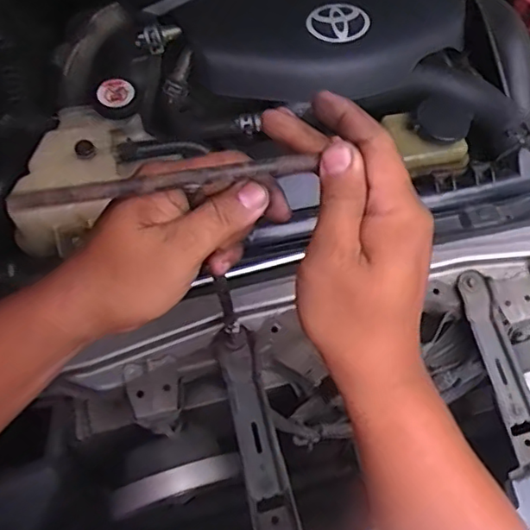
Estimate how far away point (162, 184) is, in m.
0.308
